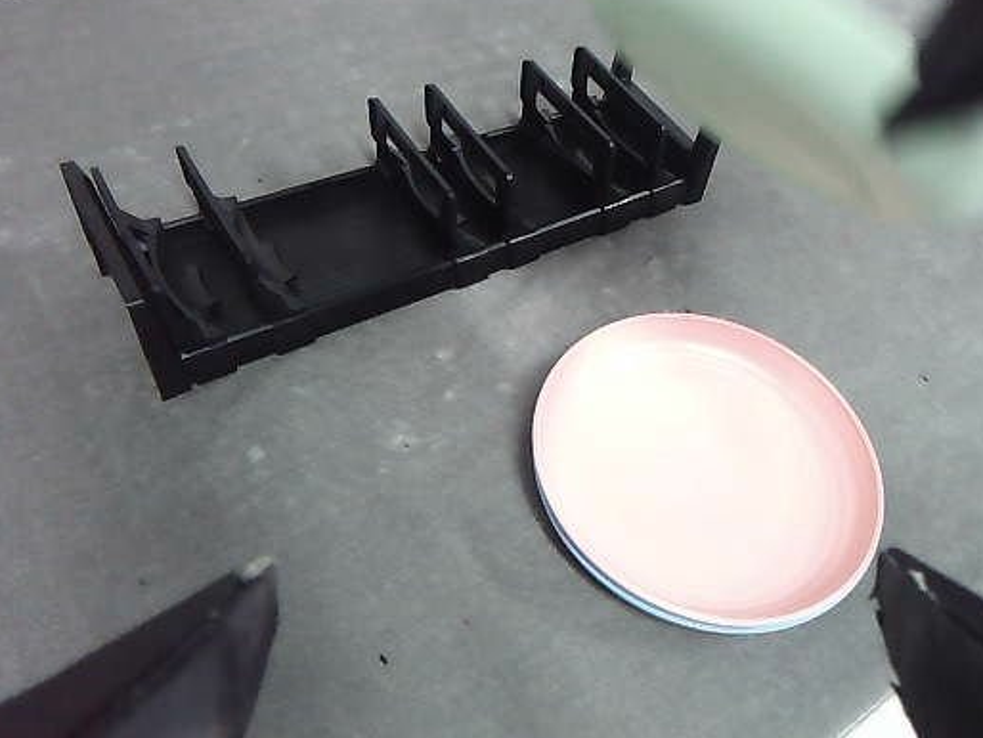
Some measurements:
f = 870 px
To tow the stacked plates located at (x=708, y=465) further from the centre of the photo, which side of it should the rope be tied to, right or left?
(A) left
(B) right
B
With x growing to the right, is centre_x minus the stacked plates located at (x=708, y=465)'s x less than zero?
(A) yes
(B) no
A
